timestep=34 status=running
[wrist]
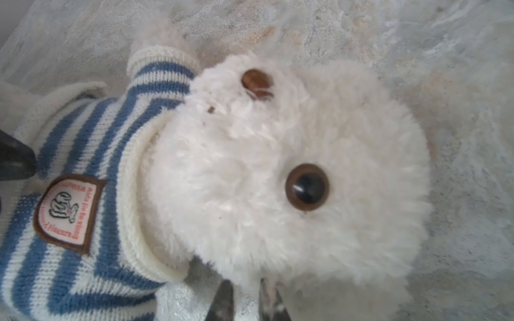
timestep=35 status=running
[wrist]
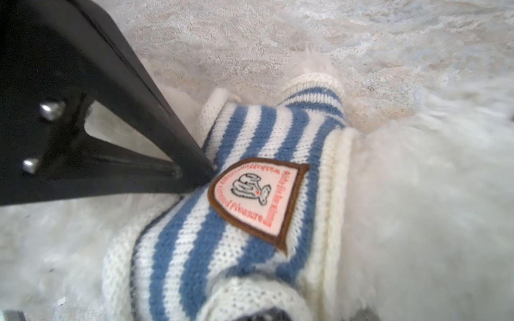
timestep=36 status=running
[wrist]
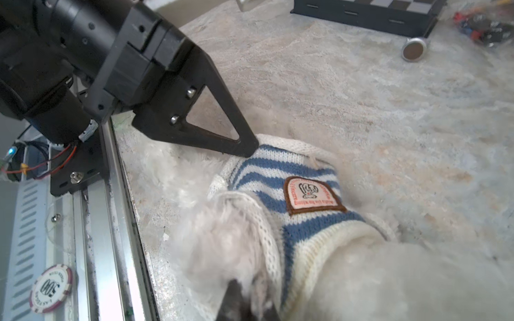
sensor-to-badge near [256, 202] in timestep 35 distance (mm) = 94
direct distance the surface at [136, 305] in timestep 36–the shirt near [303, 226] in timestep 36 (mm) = 184
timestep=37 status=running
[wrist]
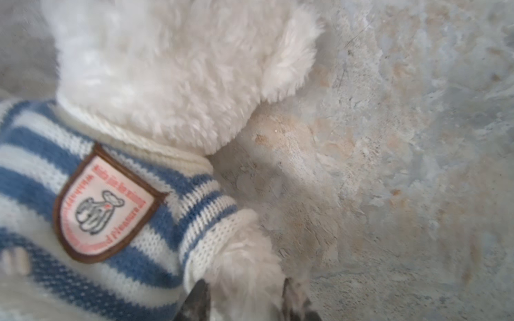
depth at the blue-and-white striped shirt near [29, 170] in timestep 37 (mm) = 89
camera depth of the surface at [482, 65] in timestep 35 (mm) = 226
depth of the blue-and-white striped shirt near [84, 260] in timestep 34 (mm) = 104
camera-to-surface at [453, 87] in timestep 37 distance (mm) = 161
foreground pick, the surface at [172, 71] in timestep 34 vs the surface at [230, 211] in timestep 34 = surface at [230, 211] in timestep 34
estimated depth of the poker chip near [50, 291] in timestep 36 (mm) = 212
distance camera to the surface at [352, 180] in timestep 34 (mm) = 85
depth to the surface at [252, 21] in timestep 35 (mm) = 277
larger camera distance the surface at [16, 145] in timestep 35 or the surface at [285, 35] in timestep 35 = surface at [285, 35] in timestep 35
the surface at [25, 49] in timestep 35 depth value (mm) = 56
